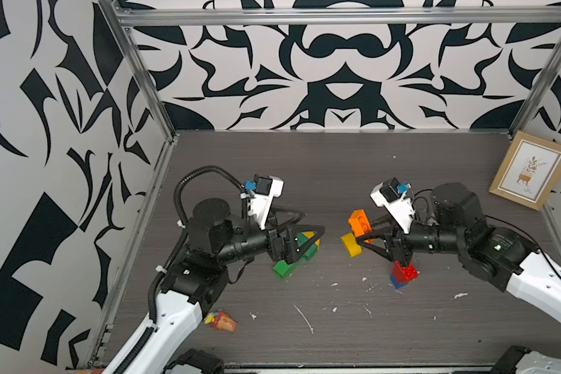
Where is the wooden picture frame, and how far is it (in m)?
(530, 168), 1.018 m
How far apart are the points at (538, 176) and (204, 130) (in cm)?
104.4
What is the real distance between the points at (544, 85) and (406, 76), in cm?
41.3
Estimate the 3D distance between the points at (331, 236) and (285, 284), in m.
0.17
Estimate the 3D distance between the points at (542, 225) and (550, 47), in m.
0.49
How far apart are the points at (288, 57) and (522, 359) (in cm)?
90.8
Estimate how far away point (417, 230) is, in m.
0.63
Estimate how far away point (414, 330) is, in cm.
83.7
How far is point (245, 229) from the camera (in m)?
0.64
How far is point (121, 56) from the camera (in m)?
1.01
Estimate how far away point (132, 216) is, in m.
1.07
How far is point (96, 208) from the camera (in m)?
0.90
